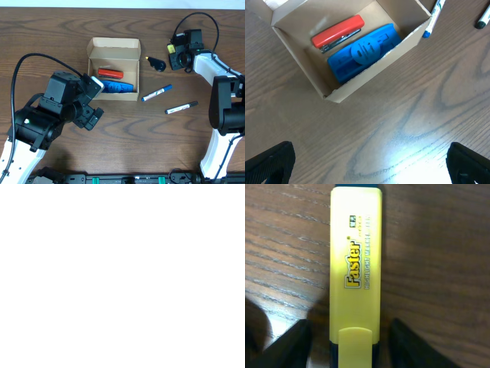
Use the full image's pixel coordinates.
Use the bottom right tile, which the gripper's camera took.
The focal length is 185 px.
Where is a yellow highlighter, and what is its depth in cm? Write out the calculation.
Pixel: (355, 260)
Edges: (330, 270), (379, 271)
Size in pixels = sqrt((379 - 330)^2 + (271 - 270)^2) = 49 px
Real size: about 2.4 cm
Depth = focal length * real size / size in pixels = 185 * 2.4 / 49 = 9.1 cm
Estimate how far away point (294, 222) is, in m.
0.102
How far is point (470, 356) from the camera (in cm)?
10.1
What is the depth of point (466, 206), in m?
0.104
